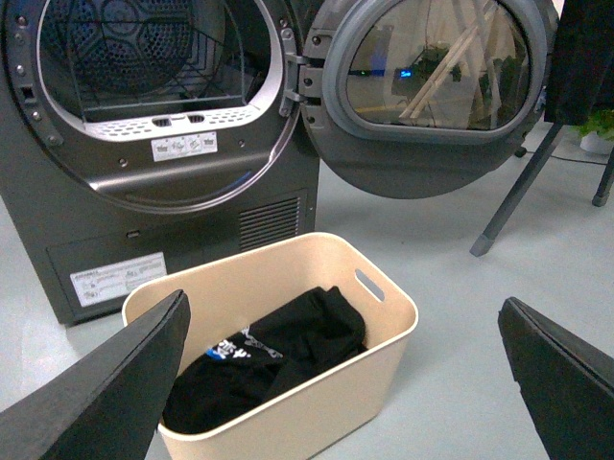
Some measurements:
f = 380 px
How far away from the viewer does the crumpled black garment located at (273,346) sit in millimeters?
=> 636 millimeters.
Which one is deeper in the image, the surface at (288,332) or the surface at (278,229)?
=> The surface at (278,229).
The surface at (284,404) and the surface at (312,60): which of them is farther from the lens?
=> The surface at (312,60).
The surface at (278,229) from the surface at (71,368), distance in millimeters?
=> 824 millimeters.
